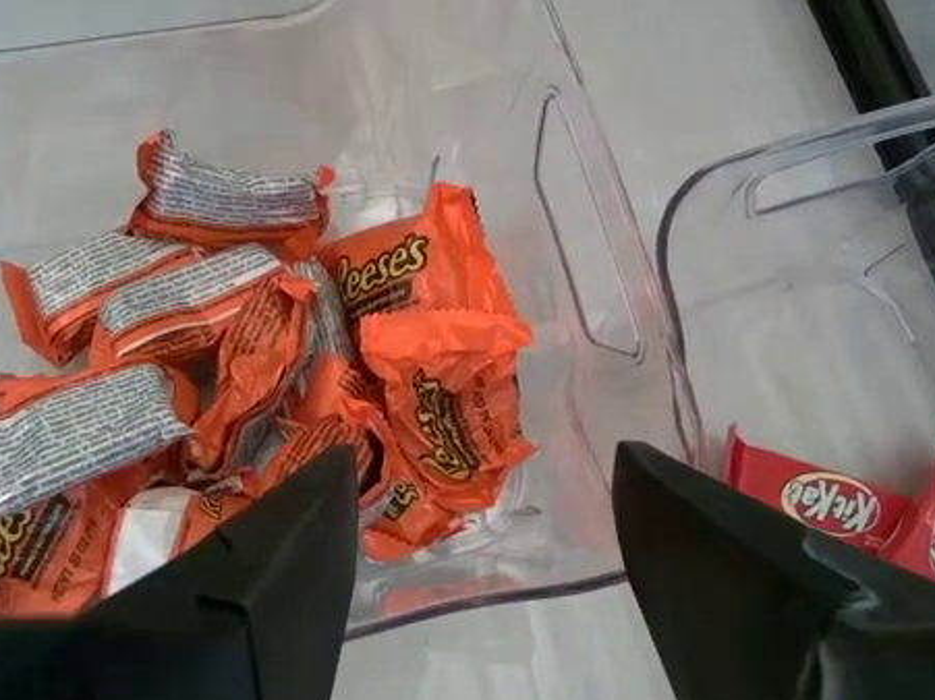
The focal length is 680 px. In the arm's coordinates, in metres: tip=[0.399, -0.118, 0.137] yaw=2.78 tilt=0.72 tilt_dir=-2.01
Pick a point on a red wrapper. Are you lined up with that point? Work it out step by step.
Red wrapper: at (842, 506)
Going straight down, the gripper lands at: (433, 555)
Gap right in the image: about 0.144 m
Gap up in the image: about 0.017 m
Image right, in the arm's axes = (cos(yaw), sin(yaw)) = (cos(2.78), sin(2.78)) = (-0.935, 0.354)
Image up, in the arm's axes = (-sin(yaw), cos(yaw)) = (-0.354, -0.935)
Move = gap right * image right + gap up * image up = 0.144 * (-0.935, 0.354) + 0.017 * (-0.354, -0.935) = (-0.141, 0.035) m
New position = tip + move = (0.399, -0.118) + (-0.141, 0.035) = (0.258, -0.083) m
Length of the move = sqrt((-0.141)^2 + 0.035^2) = 0.145 m
Lined up (within 0.02 m)? 0.145 >= 0.02, so no
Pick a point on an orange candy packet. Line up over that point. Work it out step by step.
Orange candy packet: at (212, 206)
Going straight down, the gripper lands at: (433, 555)
Gap right in the image: about -0.077 m
Gap up in the image: about 0.108 m
Image right, in the arm's axes = (cos(yaw), sin(yaw)) = (cos(2.78), sin(2.78)) = (-0.935, 0.354)
Image up, in the arm's axes = (-sin(yaw), cos(yaw)) = (-0.354, -0.935)
Move = gap right * image right + gap up * image up = -0.077 * (-0.935, 0.354) + 0.108 * (-0.354, -0.935) = (0.034, -0.128) m
New position = tip + move = (0.399, -0.118) + (0.034, -0.128) = (0.433, -0.246) m
Length of the move = sqrt(0.034^2 + (-0.128)^2) = 0.132 m
Lined up to begin with (within 0.02 m)? 0.132 >= 0.02, so no
